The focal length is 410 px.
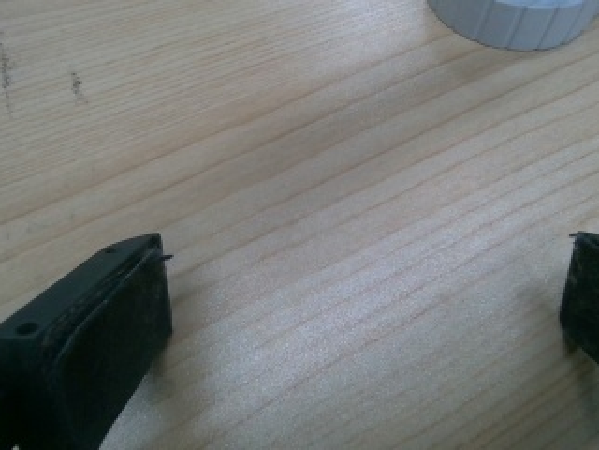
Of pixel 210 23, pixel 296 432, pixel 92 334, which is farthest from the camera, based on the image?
pixel 210 23

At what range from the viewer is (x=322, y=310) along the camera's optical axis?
0.097m

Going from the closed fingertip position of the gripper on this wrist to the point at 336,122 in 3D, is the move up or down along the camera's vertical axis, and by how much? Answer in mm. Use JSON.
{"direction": "up", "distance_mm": 38}

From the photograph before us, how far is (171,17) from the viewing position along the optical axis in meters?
0.148

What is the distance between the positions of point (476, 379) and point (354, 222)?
0.155 feet

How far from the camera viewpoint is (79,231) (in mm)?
111

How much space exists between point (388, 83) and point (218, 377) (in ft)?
0.325

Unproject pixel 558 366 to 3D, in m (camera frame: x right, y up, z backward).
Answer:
(0.059, -0.032, -0.088)

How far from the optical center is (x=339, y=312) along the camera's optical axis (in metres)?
0.097

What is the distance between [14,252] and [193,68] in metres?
0.076

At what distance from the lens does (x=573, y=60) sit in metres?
0.129

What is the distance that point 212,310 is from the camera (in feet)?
0.326

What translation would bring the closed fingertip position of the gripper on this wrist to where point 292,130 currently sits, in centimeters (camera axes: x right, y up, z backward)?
(-1.7, 3.6, -0.9)

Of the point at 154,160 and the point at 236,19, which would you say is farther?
the point at 236,19

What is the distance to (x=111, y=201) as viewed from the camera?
114 millimetres

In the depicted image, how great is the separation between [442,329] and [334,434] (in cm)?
3.4

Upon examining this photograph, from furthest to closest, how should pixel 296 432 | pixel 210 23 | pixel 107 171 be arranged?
pixel 210 23 > pixel 107 171 > pixel 296 432

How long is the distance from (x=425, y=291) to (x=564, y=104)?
7.8cm

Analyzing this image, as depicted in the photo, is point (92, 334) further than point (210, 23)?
No

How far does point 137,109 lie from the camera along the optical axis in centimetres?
12.9

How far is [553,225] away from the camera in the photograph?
0.339 ft

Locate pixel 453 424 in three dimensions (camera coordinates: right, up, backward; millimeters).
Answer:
(33, -43, -85)

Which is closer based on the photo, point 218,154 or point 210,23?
point 218,154

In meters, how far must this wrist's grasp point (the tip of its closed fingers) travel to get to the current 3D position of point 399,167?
0.027

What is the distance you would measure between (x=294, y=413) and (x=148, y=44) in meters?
0.127

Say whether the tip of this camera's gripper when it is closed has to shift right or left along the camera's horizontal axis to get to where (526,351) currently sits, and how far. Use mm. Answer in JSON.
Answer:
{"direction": "right", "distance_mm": 37}

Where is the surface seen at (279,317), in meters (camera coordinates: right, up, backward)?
(-0.005, -0.022, -0.097)
